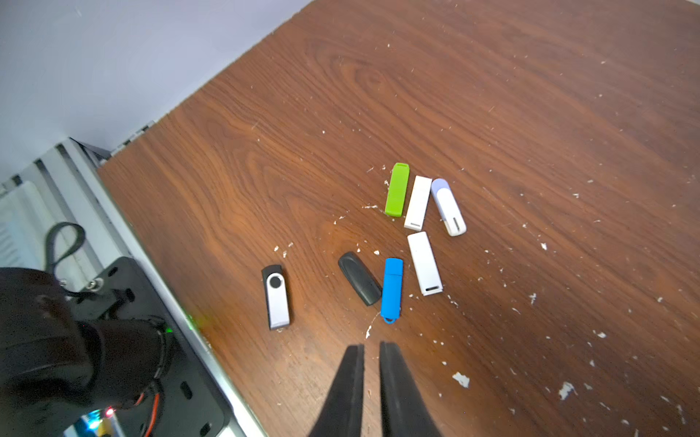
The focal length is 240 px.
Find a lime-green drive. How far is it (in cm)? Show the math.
Position in the image: (399, 173)
Opposite edges: (392, 216), (402, 163)
Span in the image = sqrt((402 - 392)**2 + (216 - 163)**2) = 54 px
Actual span ~ 6.1 cm
Depth = focal length * actual span / span in the image = 240 * 6.1 / 54 = 27.1 cm
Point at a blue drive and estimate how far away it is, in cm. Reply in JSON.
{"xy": [390, 313], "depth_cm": 22.5}
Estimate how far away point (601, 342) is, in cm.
21.2
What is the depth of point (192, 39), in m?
0.355
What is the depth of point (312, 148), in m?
0.308
